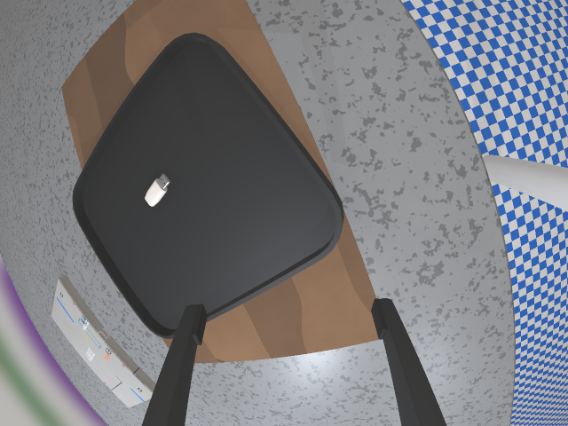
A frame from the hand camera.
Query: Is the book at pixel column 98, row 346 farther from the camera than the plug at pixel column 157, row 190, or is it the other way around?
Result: the book
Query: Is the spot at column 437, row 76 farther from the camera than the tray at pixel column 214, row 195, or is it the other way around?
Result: the tray at pixel column 214, row 195
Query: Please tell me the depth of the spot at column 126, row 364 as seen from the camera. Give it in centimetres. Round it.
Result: 26 centimetres
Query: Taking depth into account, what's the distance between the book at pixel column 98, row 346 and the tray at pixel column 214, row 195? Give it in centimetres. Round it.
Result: 28 centimetres
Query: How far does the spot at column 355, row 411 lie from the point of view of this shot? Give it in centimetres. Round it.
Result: 19 centimetres
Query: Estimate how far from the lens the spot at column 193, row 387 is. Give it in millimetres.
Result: 242 millimetres
